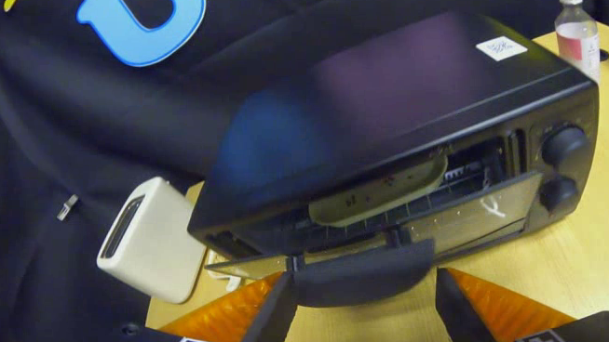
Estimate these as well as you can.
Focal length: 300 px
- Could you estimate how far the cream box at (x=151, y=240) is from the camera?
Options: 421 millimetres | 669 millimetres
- 421 millimetres
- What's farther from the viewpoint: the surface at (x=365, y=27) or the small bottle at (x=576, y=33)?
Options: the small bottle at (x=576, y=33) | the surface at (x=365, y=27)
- the surface at (x=365, y=27)
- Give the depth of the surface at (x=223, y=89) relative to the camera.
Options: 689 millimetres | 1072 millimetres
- 689 millimetres
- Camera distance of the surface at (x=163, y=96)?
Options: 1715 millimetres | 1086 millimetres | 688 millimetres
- 688 millimetres
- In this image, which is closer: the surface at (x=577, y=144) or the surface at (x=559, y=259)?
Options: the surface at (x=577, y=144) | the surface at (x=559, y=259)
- the surface at (x=577, y=144)
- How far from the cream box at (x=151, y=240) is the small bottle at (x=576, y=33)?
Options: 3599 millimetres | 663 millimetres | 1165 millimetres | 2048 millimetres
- 663 millimetres
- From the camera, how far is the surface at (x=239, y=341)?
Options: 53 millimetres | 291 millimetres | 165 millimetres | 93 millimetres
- 93 millimetres
